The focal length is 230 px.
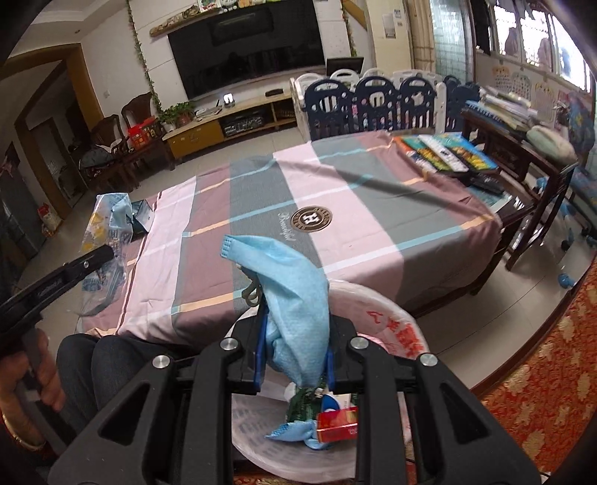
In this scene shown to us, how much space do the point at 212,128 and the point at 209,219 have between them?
6.699 ft

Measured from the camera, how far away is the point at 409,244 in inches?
14.43

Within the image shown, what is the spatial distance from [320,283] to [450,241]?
374 mm

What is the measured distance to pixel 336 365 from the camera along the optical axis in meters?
0.070

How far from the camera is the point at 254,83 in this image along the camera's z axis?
219.5 cm

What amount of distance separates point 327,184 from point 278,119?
6.841 feet

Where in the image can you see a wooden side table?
(522, 157)

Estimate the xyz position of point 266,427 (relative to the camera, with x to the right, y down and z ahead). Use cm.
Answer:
(-4.5, 28.1, 26.3)

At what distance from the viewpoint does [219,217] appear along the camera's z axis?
0.530m

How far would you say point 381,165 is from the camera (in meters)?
0.559

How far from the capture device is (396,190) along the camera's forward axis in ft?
1.513

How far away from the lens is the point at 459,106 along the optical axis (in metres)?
1.385

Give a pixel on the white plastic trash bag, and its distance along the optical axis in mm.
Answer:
(392, 328), 286 mm

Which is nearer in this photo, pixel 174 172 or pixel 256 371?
pixel 256 371

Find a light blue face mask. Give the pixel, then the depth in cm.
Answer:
(295,284), 9.5 cm

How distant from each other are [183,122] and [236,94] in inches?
27.64

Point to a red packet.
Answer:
[338, 424]

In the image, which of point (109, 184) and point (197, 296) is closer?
point (197, 296)

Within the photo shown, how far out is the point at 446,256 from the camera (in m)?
0.360

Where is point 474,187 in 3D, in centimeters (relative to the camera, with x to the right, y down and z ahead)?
(45.4, -14.0, 44.1)

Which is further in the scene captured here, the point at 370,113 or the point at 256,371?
the point at 370,113
